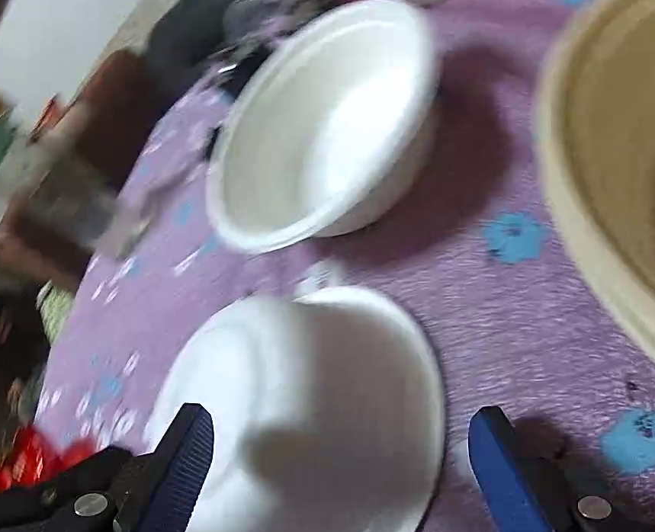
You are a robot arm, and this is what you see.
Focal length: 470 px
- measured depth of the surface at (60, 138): 1.351 m.
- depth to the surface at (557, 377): 0.116 m.
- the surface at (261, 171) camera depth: 0.247 m.
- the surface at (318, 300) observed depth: 0.202 m.
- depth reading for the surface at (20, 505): 0.119 m.
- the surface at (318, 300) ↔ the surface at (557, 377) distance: 0.111 m.
